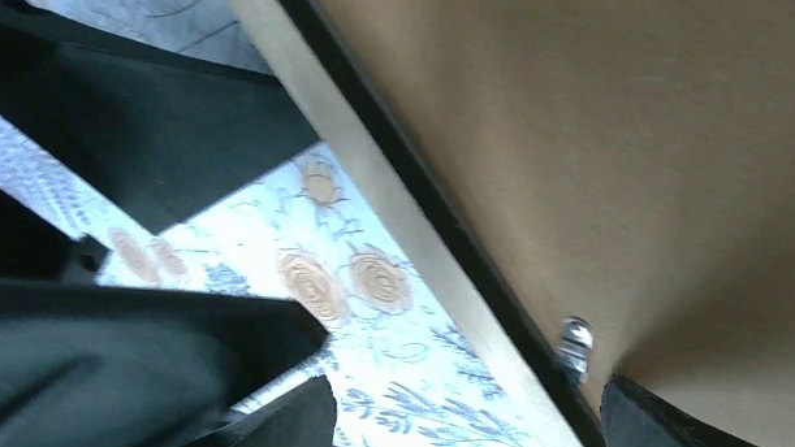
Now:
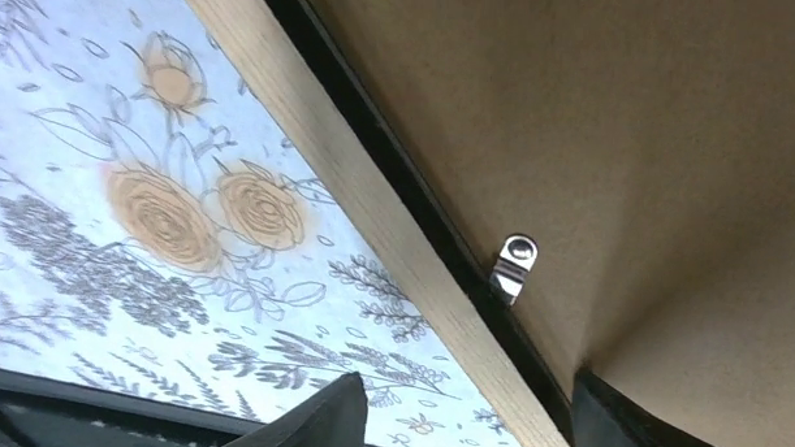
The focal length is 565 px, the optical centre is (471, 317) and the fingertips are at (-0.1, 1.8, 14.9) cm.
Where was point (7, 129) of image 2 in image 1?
[214, 216]
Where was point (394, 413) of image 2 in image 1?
out of view
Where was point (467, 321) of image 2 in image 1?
[532, 389]
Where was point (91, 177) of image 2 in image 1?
[265, 252]
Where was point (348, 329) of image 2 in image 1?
[445, 385]
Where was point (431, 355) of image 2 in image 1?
[514, 414]
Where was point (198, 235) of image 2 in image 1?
[334, 299]
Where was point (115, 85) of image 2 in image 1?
[283, 187]
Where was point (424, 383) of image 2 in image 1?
[510, 440]
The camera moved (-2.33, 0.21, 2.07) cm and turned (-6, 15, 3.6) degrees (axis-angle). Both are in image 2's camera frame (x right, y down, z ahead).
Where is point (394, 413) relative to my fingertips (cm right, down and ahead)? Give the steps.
Match in image 1: out of view, so can't triangulate
Depth ~ 21.2 cm
Right of the camera = (x - centre x) * depth / focal length = (394 - 471) * 21.2 / 565 = -2.9 cm
Down from the camera = (y - centre y) * depth / focal length = (413 - 317) * 21.2 / 565 = 3.6 cm
From the fingertips = (right, down, depth) - fingertips = (-2.9, 3.6, 21.2) - (-0.1, 1.8, 14.9) = (-2.8, 1.8, 6.3) cm
Between the fingers? no
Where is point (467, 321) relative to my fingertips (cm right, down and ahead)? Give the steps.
Match in image 1: (532, 389)
Lens distortion: small
Corrected for the turn = (532, 389) rotated by (6, -15, -3.6) degrees = (386, 330)
Disparity in x = 386 - 467 = -81 px
Pixels from centre = 386 - 471 = -85 px
Depth = (focal length * move right - pixels from centre * move ahead) / disparity = (565 * (-2.33) - (-85) * 2.07) / (-81) = (-1316.45 - (-175.95)) / (-81) = -1140.5 / (-81) = 14.1 cm
Right of the camera = (x - centre x) * depth / focal length = (467 - 471) * 14.1 / 565 = -0.1 cm
Down from the camera = (y - centre y) * depth / focal length = (321 - 317) * 14.1 / 565 = 0.1 cm
From the fingertips = (right, down, depth) - fingertips = (-0.1, 0.1, 14.1) - (-0.1, 1.8, 14.9) = (0.0, -1.7, -0.8) cm
Between the fingers? maybe
